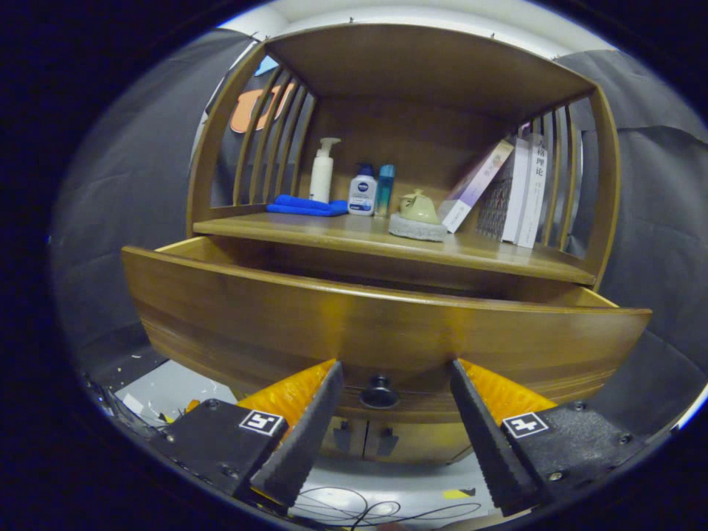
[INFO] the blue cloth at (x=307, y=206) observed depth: 43.8 cm
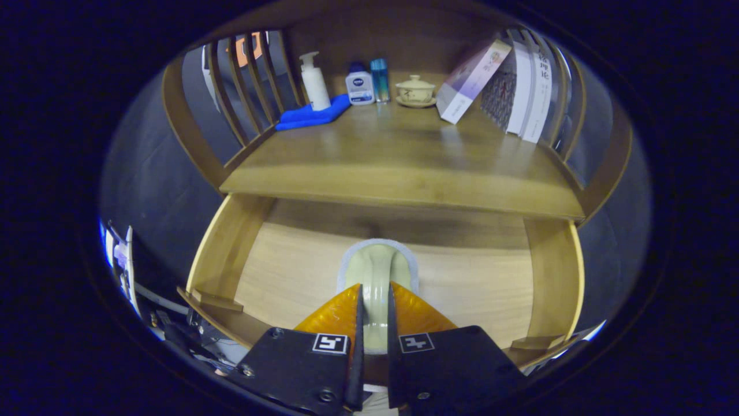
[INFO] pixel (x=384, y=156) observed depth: 21.6 cm
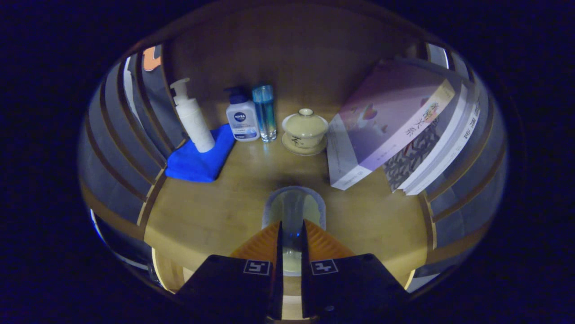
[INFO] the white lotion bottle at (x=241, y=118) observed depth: 24.1 cm
